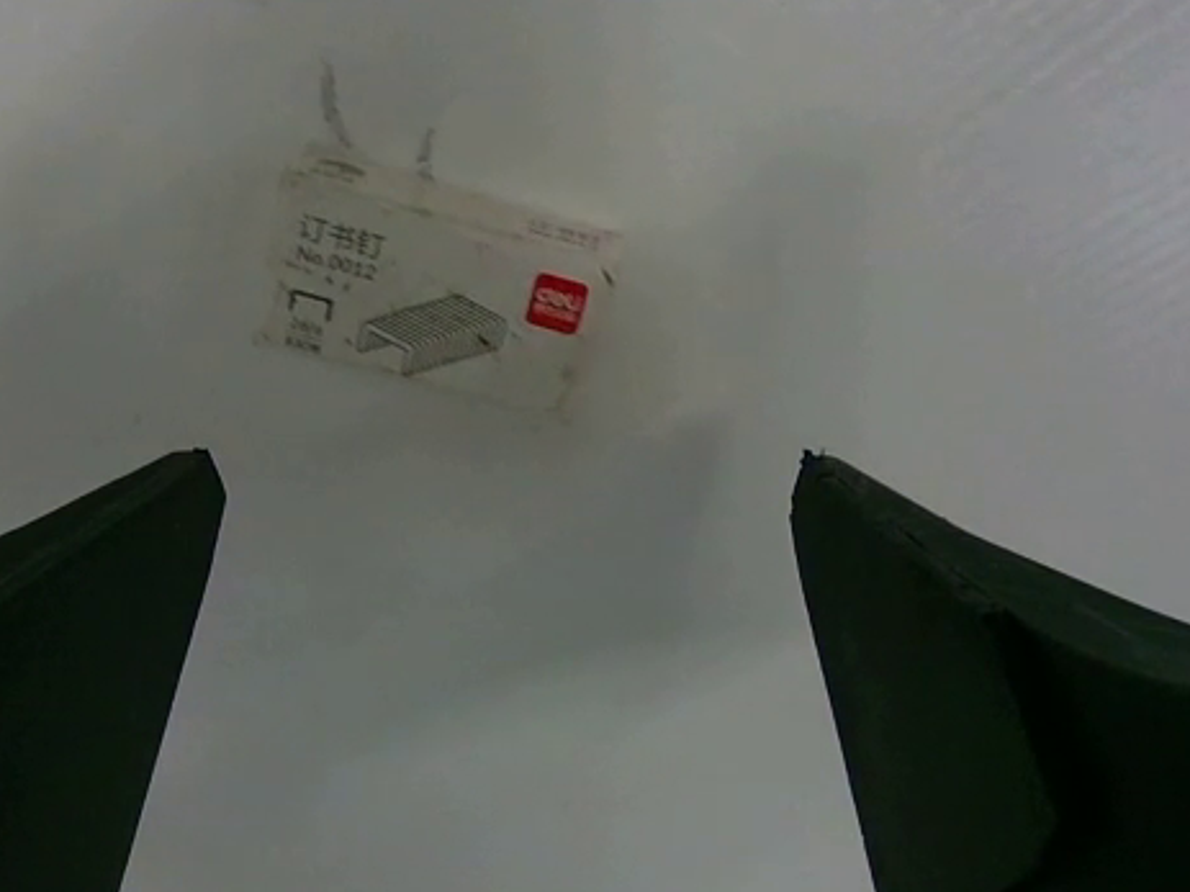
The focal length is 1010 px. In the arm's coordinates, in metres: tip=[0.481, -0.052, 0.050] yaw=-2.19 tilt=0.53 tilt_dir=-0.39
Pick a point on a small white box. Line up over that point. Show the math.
Small white box: pixel (443, 284)
Going straight down, the gripper lands at: (514, 429)
Offset right in the image ≈ -0.011 m
Offset up in the image ≈ 0.025 m
Image right, in the arm's axes = (cos(yaw), sin(yaw)) = (cos(-2.19), sin(-2.19)) = (-0.580, -0.814)
Image up, in the arm's axes = (-sin(yaw), cos(yaw)) = (0.814, -0.580)
Move = offset right · image right + offset up · image up = -0.011 · (-0.580, -0.814) + 0.025 · (0.814, -0.580) = (0.027, -0.006) m
Goal = tip + move = (0.481, -0.052) + (0.027, -0.006) = (0.508, -0.058) m
Distance to move = √(0.027² + (-0.006)²) = 0.028 m
Already lined up (within 0.02 m)? 0.028 ≥ 0.02, so no
